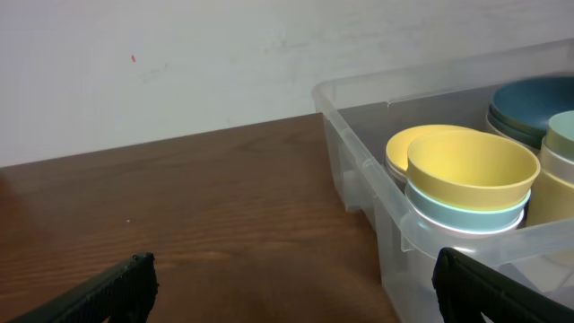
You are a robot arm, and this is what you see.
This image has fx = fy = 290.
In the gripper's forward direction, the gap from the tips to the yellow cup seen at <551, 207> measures 4.7 in.
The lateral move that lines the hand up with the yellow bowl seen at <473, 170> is 5.3 in right.
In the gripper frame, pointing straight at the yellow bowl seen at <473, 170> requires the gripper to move down.
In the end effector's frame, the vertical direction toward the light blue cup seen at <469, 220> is down.
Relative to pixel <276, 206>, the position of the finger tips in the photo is lower.
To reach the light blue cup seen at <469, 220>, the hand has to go right.
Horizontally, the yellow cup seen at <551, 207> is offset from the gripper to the right.
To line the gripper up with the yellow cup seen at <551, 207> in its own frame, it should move 8.2 in right and 2.4 in down.
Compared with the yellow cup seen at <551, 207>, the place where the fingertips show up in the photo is lower.
